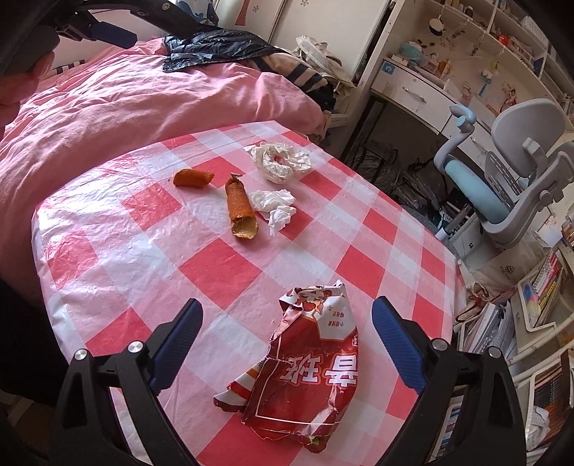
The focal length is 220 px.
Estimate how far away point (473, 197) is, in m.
0.462
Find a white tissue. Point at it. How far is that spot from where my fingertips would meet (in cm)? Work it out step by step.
Where the fingertips would meet: pixel (288, 301), depth ≈ 12.9 cm
White tissue: pixel (273, 204), depth ≈ 24.1 cm
Forward = object depth - fingertip depth = 24.1 - 12.9 = 11.2 cm
Right of the fingertips ≈ -1.5 cm
Down from the fingertips ≈ -7.6 cm
Total distance = sqrt(forward^2 + right^2 + down^2) = sqrt(11.2^2 + (-1.5)^2 + (-7.6)^2) = 13.6 cm
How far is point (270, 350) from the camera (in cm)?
13.0
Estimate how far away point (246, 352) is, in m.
0.148
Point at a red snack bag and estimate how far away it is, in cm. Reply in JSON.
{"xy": [300, 392], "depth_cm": 12.7}
